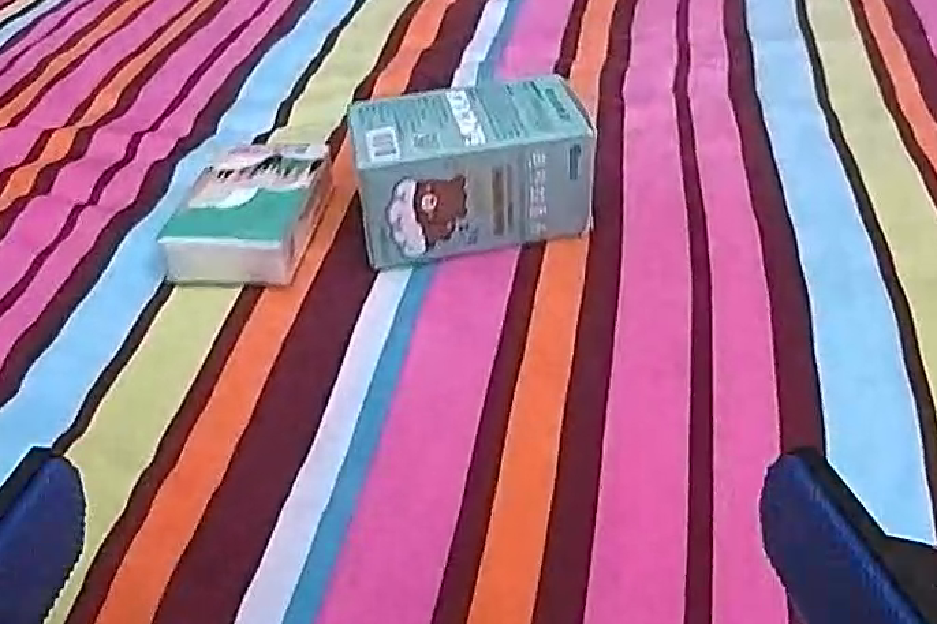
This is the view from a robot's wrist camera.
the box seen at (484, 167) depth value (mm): 292
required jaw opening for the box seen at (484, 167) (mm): 59
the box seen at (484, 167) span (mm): 83
